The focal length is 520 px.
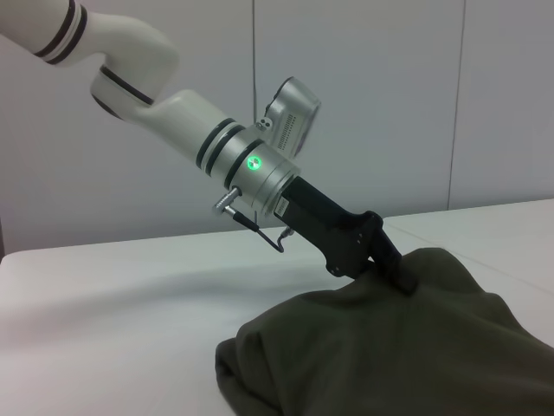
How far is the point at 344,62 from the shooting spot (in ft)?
2.980

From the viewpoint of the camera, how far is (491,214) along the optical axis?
0.970 metres

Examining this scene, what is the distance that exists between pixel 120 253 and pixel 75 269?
7.6 centimetres

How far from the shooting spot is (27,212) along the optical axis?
793 millimetres

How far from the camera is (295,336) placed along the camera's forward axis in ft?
1.200

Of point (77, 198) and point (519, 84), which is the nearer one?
point (77, 198)

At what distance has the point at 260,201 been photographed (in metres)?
0.500

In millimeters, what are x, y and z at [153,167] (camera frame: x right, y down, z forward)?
(-205, -67, 842)

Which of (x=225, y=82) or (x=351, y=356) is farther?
(x=225, y=82)

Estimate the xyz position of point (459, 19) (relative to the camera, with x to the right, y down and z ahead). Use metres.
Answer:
(0.319, -0.342, 0.952)

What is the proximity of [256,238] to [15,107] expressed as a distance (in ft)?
1.292

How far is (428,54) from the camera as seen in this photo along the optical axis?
37.49 inches

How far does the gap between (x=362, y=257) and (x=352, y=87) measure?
52.5 centimetres

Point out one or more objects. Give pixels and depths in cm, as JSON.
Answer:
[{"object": "raised cloth", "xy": [389, 347], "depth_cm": 37.8}, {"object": "pale wall", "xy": [389, 87], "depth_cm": 94.5}]

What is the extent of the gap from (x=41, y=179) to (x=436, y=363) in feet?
2.128

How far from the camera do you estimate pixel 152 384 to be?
0.410 meters

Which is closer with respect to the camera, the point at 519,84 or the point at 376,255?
the point at 376,255

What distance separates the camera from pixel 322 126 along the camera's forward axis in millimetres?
925
